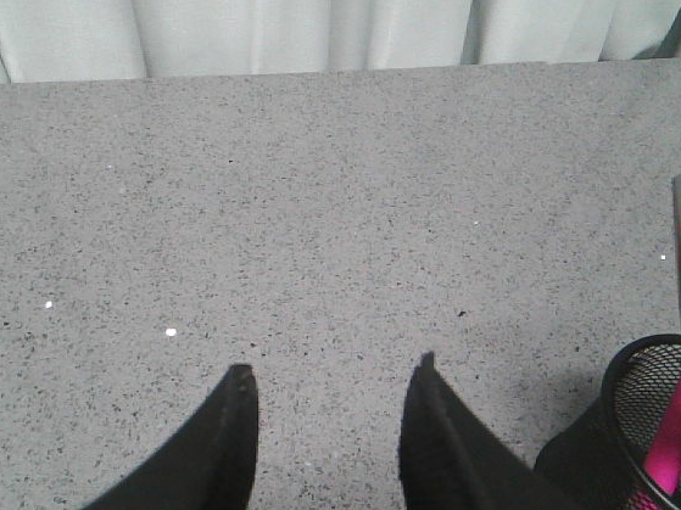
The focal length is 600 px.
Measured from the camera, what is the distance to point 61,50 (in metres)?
0.458

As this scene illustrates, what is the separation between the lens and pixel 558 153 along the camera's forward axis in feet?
1.650

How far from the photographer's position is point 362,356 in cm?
35.6

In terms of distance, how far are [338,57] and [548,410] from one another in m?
0.354

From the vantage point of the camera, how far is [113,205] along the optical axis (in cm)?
40.6

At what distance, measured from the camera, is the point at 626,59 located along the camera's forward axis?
0.662 meters

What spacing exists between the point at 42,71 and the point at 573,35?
0.475 m

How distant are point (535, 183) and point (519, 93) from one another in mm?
122

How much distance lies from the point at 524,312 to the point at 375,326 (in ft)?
0.327

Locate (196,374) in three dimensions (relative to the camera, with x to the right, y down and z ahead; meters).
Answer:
(-0.080, 0.066, 0.335)

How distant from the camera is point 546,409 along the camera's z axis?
1.144ft

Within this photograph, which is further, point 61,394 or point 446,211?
point 446,211

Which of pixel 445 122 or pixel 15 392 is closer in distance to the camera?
pixel 15 392

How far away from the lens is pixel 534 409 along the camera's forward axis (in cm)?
34.8

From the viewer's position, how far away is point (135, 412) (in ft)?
1.042

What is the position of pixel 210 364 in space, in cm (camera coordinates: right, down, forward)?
(-7.3, 6.2, 34.0)

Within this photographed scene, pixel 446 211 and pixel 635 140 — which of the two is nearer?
pixel 446 211

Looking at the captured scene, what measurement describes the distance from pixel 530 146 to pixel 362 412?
287 millimetres

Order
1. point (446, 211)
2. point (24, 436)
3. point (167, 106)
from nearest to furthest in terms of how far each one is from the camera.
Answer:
point (24, 436)
point (446, 211)
point (167, 106)

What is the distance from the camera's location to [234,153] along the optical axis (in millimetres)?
453

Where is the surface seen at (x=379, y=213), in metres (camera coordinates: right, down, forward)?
(0.028, -0.030, 0.433)

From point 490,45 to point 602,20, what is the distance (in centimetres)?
11.0

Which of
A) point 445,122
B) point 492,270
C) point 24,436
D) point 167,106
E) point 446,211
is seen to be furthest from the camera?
point 445,122
